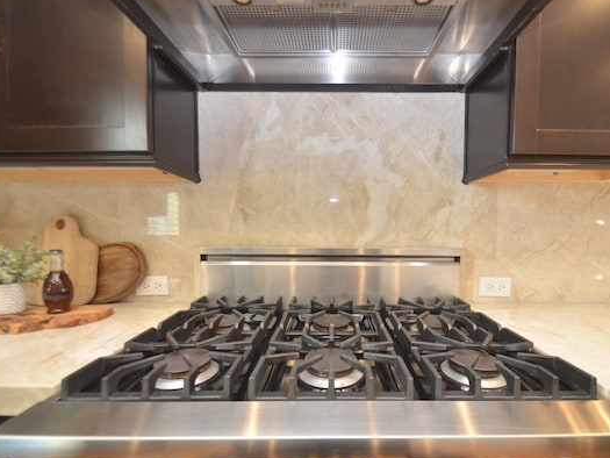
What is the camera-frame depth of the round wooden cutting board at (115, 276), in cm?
129.7
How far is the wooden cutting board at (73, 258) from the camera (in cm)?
125.7
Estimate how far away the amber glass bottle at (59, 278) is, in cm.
109.4
